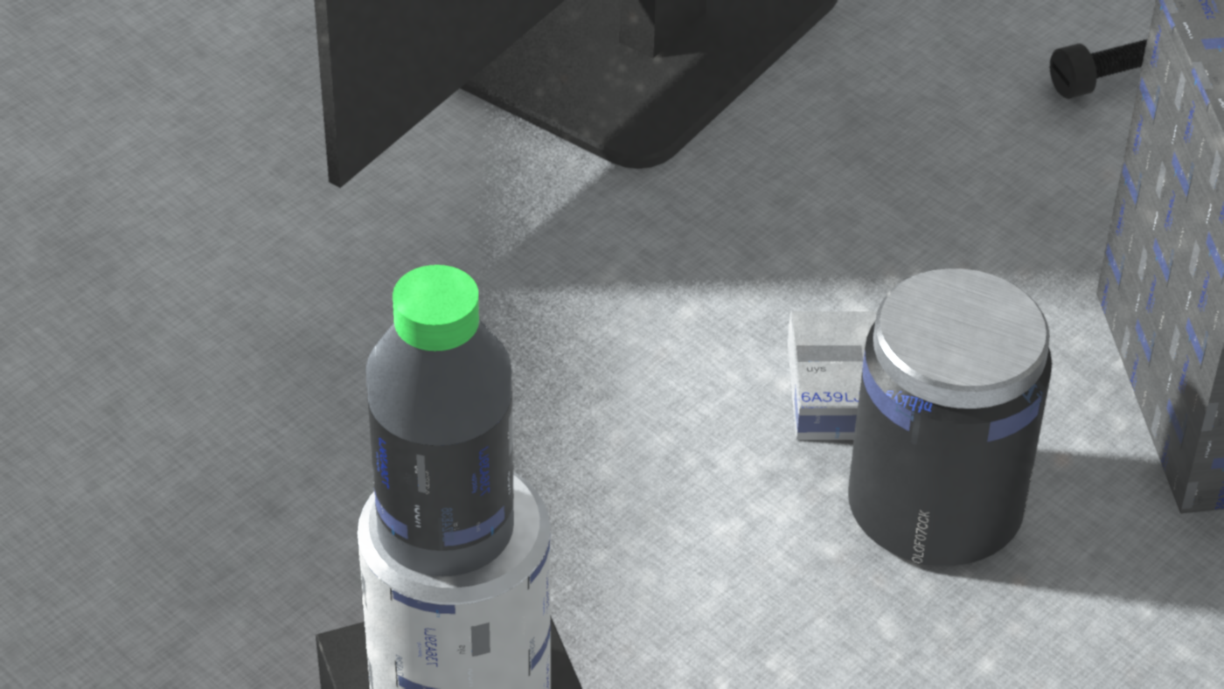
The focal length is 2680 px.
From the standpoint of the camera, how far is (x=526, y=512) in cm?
103.5

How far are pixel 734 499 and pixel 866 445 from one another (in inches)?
3.53

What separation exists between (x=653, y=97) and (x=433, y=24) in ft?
0.627

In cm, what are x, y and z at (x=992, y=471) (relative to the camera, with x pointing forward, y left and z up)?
(127.4, -18.1, -6.0)

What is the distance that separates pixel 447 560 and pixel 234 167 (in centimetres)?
57.0

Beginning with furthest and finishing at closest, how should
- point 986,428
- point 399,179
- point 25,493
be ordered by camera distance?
point 399,179
point 25,493
point 986,428

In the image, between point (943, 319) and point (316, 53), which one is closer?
point (943, 319)

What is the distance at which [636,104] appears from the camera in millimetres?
1553

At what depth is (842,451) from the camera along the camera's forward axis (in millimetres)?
1379

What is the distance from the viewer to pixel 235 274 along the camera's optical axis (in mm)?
1463

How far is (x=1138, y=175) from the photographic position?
137.0cm

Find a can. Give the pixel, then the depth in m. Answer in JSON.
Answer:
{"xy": [462, 611], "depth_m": 1.013}

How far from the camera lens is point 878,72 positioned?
5.226 feet

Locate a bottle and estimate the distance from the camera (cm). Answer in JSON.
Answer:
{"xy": [441, 428], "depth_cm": 95.4}

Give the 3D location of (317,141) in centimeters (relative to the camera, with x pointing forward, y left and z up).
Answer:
(154.1, 16.9, 11.7)

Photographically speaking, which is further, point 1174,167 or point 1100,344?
point 1100,344

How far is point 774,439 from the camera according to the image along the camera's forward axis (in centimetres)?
138.4

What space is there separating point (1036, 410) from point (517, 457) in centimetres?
27.2

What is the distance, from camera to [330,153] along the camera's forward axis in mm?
1391
